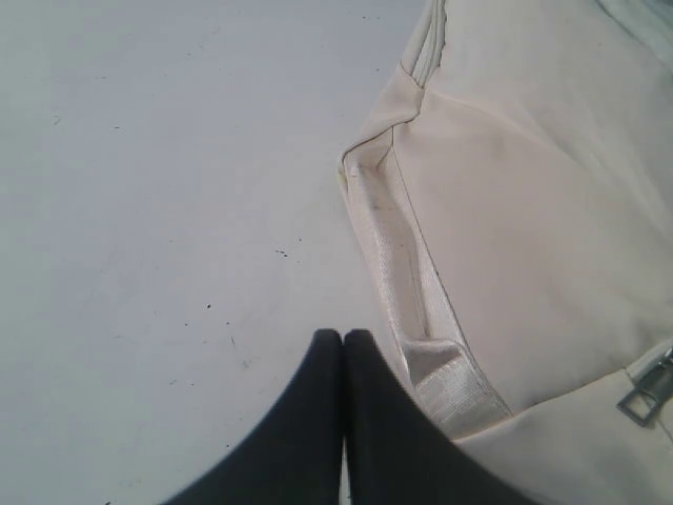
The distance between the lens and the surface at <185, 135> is 43.2 cm.
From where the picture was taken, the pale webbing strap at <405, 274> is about 26.1 cm away.
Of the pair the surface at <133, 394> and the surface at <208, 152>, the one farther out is the surface at <208, 152>.
